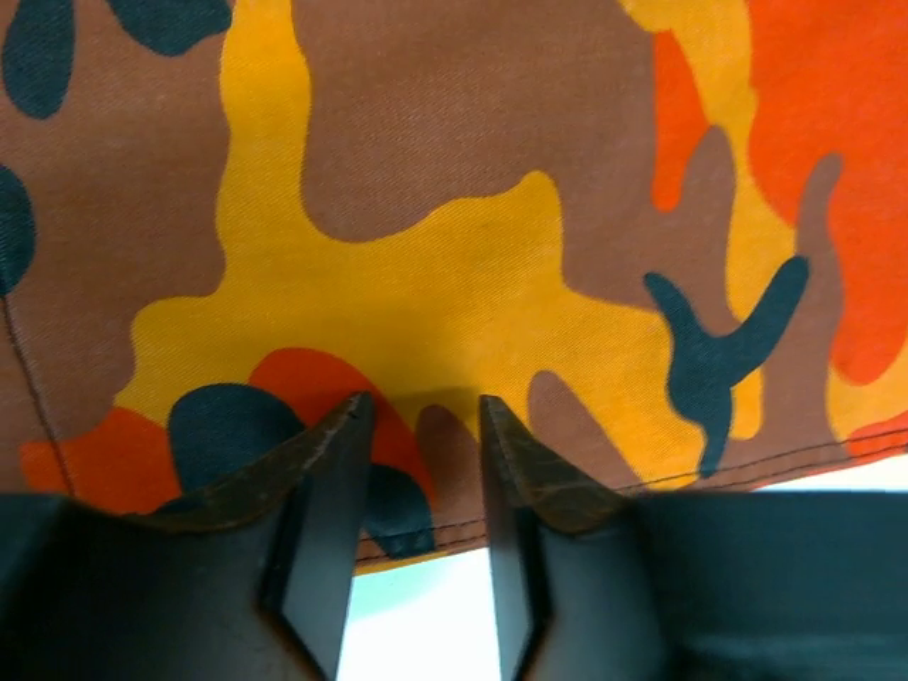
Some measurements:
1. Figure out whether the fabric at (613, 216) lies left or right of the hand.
right
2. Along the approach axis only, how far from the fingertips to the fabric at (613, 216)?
36 millimeters
